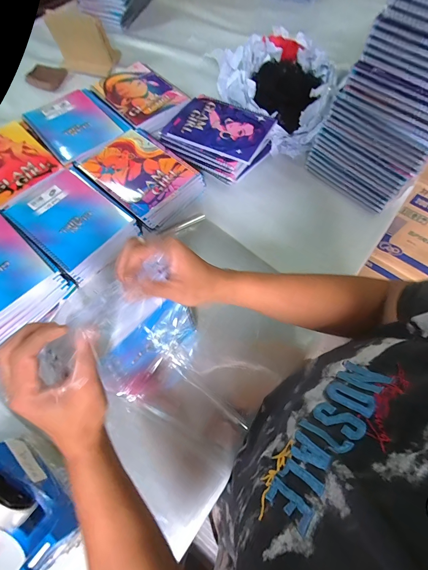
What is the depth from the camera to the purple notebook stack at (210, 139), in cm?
64.6
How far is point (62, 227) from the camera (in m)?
0.52
